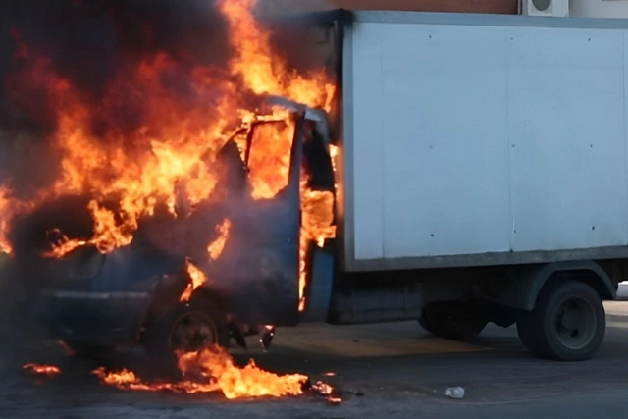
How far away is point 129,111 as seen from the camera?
19.0m

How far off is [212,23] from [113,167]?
205 centimetres

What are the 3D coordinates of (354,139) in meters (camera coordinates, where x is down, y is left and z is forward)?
(-0.65, -0.38, 19.97)

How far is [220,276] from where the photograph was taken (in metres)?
18.7

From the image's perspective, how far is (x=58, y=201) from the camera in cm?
1856

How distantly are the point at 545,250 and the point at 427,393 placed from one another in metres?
3.28

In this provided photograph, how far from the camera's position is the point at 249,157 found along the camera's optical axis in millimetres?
19219

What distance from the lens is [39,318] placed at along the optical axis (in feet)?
58.9

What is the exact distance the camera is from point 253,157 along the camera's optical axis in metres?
19.3

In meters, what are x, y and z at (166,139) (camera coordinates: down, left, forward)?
(-0.62, 1.31, 19.02)

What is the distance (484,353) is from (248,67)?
5.53 metres

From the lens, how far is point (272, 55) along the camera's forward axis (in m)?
20.1

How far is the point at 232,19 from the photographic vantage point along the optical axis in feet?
65.9

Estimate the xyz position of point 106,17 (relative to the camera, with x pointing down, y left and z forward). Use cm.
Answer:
(-175, 189, 1947)

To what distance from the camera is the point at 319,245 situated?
19922mm

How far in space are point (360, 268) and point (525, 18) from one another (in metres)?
3.39

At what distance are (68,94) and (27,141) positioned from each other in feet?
1.85

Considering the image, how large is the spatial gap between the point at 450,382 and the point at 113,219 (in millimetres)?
3713
